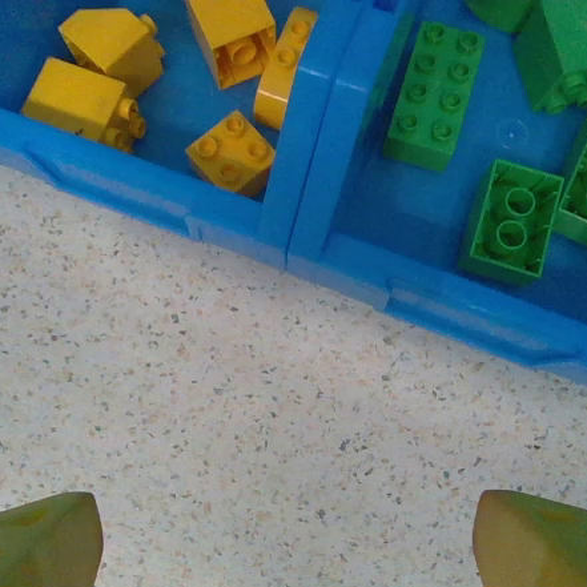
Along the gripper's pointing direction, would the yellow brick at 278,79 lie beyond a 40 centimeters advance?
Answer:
No.
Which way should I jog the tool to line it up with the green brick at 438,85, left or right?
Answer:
Pretty sure it's right.
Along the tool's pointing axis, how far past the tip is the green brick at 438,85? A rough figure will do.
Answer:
20 centimeters in the pointing direction.
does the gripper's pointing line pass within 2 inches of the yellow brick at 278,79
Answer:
No.
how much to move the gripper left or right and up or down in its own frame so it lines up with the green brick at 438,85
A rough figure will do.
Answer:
It's 7 centimeters right and 7 centimeters up in the gripper's frame.
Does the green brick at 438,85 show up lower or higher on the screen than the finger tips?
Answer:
In the photo, the green brick at 438,85 appears higher than the finger tips.
